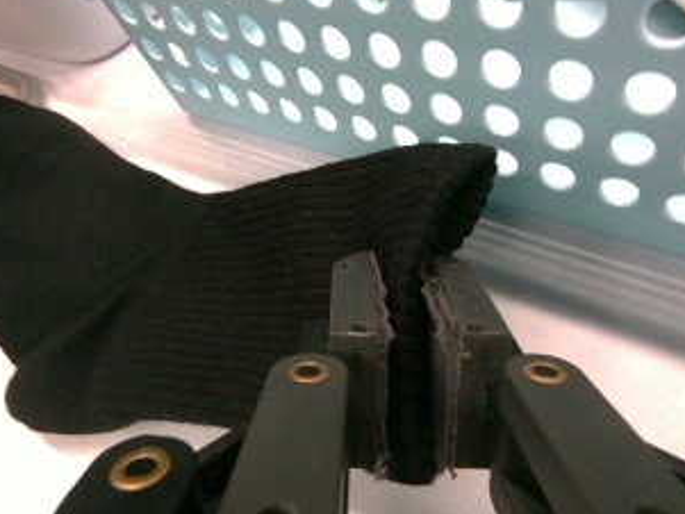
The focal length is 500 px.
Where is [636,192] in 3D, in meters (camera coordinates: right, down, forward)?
(0.070, -0.015, 0.116)

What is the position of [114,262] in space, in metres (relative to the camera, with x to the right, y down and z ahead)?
(-0.076, 0.002, 0.168)

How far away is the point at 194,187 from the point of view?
19.5 centimetres

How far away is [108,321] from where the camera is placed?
152 millimetres

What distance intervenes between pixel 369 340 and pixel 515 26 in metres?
0.070

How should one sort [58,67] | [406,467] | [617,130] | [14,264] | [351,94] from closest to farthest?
[406,467] < [617,130] < [351,94] < [14,264] < [58,67]

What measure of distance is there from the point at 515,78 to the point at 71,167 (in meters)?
0.168

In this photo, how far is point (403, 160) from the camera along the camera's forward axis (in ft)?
0.361

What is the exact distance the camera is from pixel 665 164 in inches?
4.13

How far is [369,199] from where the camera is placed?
114 mm

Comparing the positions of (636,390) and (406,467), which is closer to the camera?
(406,467)

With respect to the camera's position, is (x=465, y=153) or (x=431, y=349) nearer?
(x=431, y=349)

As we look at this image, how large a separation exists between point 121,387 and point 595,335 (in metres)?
0.122

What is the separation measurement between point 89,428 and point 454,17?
133 mm

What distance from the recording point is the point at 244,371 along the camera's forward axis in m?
0.115

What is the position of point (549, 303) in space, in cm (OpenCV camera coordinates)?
(5.6, 1.3, 13.1)

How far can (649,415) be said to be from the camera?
111mm

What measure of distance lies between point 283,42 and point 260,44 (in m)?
0.011

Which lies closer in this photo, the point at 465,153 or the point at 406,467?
the point at 406,467

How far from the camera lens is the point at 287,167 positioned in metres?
0.187

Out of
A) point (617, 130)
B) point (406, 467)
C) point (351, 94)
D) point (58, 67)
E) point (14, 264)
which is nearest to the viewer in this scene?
point (406, 467)

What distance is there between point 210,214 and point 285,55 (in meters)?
0.056

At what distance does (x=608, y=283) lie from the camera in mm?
130
